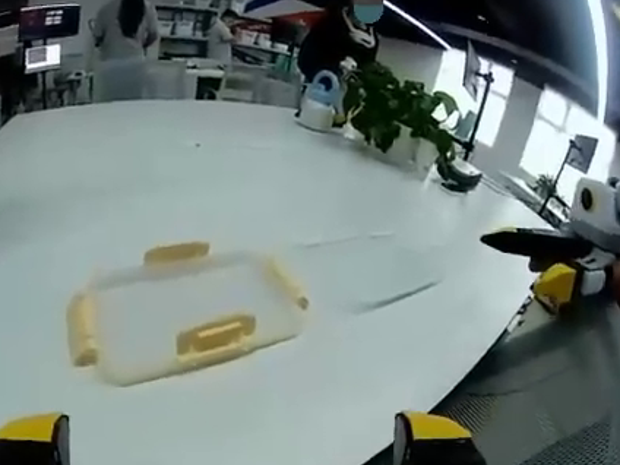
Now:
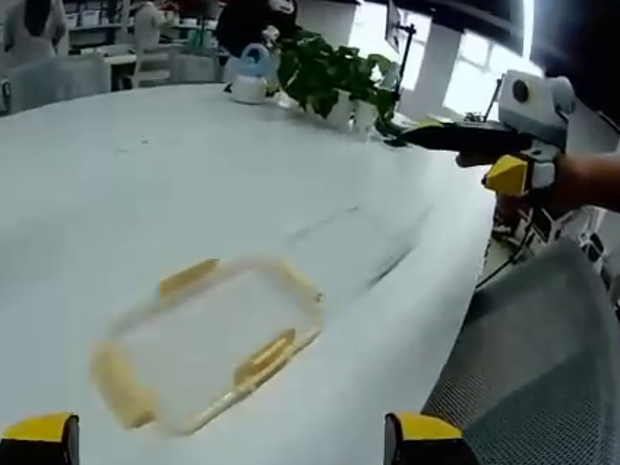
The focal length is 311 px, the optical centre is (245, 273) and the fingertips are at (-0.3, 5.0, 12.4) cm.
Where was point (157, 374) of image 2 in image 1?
[116, 328]
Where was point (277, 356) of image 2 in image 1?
[230, 339]
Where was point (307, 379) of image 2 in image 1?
[265, 373]
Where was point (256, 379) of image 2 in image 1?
[204, 356]
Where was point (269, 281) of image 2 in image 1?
[259, 277]
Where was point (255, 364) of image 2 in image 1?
[200, 337]
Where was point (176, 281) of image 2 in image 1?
[161, 254]
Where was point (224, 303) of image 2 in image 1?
[207, 286]
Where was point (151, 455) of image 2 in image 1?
[83, 394]
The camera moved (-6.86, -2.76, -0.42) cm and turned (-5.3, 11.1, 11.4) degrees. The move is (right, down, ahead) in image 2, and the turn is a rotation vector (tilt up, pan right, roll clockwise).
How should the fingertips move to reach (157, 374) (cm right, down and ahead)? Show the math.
Match in image 1: (116, 328)
Lens distortion: small
With the camera's turn undone = (116, 328) rotated by (5.3, -11.1, -11.4) degrees = (54, 336)
Disparity in x = 54 − 157 = -103 px
Pixels from centre = 54 − 245 = -191 px
Depth = (focal length × move right − pixels from centre × move ahead) ÷ disparity = (311 × (-6.86) − (-191) × (-0.42)) ÷ (-103) = (-2133.46 − 80.22) ÷ (-103) = -2213.68 ÷ (-103) = 21.5 cm
Right of the camera ≈ -6.5 cm
Down from the camera ≈ 7.5 cm
Offset = (right, down, depth) − fingertips = (-6.5, 7.5, 21.5) − (-0.3, 5.0, 12.4) = (-6.2, 2.5, 9.1) cm
Would the fingertips close on that exact spot? no
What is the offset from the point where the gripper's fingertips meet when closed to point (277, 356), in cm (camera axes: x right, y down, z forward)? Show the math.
Match in image 1: (230, 339)
Lens distortion: small
With the camera's turn undone = (230, 339) rotated by (5.3, -11.1, -11.4) degrees = (180, 318)
Disparity in x = 180 − 277 = -97 px
Pixels from centre = 180 − 245 = -65 px
Depth = (focal length × move right − pixels from centre × move ahead) ÷ disparity = (311 × (-6.86) − (-65) × (-0.42)) ÷ (-97) = (-2133.46 − 27.3) ÷ (-97) = -2160.76 ÷ (-97) = 22.3 cm
Right of the camera ≈ 2.4 cm
Down from the camera ≈ 6.1 cm
Offset = (right, down, depth) − fingertips = (2.4, 6.1, 22.3) − (-0.3, 5.0, 12.4) = (2.7, 1.1, 9.9) cm
Would the fingertips close on that exact spot? no
